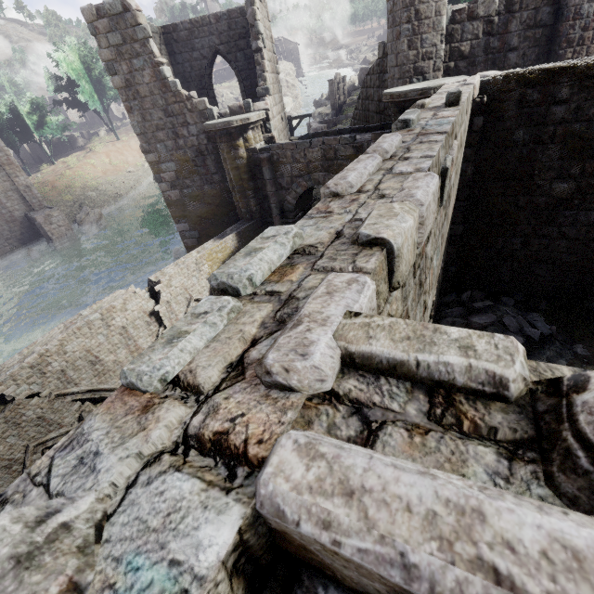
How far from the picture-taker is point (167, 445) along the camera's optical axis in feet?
2.88

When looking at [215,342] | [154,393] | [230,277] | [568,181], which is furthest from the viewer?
[568,181]

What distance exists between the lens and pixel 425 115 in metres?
4.55

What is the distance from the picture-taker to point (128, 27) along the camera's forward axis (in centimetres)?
1091

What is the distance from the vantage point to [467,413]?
79 cm

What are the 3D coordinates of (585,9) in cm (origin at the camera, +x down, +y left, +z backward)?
(-858, -860, -887)

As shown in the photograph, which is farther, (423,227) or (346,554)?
(423,227)

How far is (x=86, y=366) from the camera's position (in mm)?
9141

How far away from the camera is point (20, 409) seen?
7.93 metres

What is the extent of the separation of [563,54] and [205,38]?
50.6 feet

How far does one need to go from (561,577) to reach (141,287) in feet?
75.3

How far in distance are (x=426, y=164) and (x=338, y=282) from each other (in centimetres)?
198

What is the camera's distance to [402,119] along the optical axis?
13.3ft

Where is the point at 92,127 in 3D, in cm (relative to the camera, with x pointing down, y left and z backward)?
(-3885, 4694, -6812)

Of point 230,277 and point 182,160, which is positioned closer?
point 230,277

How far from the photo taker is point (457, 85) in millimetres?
6922

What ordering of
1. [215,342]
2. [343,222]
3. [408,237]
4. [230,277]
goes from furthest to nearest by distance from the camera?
1. [343,222]
2. [408,237]
3. [230,277]
4. [215,342]

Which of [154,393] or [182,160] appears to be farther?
[182,160]

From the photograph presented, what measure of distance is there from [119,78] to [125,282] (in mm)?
14874

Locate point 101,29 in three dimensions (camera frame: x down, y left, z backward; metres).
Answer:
(-9.87, 7.20, -10.95)

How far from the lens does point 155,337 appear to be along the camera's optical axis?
10789mm

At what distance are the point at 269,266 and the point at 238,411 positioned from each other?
864 mm

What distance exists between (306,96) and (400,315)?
87.7 meters
